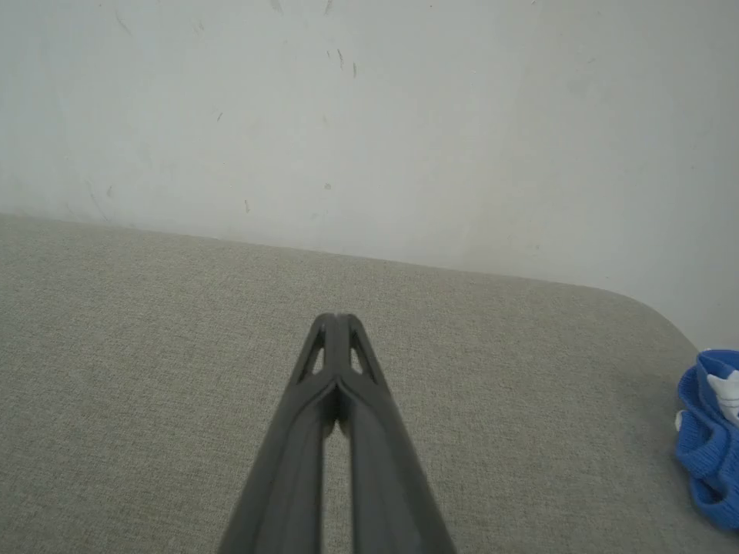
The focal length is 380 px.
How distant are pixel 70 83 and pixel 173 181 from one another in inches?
7.28

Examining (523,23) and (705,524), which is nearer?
(705,524)

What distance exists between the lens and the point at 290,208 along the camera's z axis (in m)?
0.576

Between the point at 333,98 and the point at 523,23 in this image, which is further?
the point at 333,98

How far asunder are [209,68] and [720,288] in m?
0.797

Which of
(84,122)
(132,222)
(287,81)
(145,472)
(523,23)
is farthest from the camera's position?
(132,222)

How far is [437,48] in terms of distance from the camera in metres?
0.442

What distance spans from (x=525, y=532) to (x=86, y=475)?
0.256m

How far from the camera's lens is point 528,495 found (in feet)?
0.788

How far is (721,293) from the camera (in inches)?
23.77

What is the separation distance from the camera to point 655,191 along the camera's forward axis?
20.64 inches

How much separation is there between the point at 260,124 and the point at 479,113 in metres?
0.284

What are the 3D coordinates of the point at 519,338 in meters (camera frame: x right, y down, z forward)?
(0.140, 0.059, 0.372)

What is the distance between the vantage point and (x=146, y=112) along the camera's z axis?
504 millimetres

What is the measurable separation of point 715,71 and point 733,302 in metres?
0.364

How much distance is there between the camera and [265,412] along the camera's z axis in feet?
0.845

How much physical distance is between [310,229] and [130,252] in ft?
0.857

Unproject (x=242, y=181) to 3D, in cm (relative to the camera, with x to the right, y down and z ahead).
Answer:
(-19.2, -14.3, 55.6)

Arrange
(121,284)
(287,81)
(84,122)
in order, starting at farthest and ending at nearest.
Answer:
(84,122) → (287,81) → (121,284)

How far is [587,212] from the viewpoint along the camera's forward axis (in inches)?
21.65

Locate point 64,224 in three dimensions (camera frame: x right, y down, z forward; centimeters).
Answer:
(-40.1, -6.9, 46.2)

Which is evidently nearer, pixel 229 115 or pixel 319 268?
pixel 319 268

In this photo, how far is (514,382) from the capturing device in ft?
1.046
